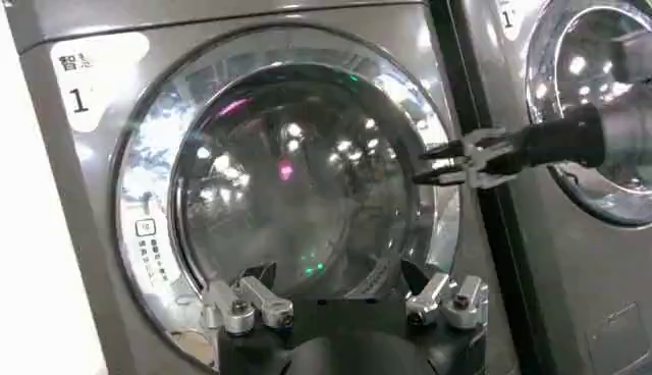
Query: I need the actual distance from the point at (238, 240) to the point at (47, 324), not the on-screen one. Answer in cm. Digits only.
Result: 28.8
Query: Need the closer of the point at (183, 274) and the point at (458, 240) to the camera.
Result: point at (183, 274)
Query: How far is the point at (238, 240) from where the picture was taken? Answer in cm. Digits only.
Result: 50.8
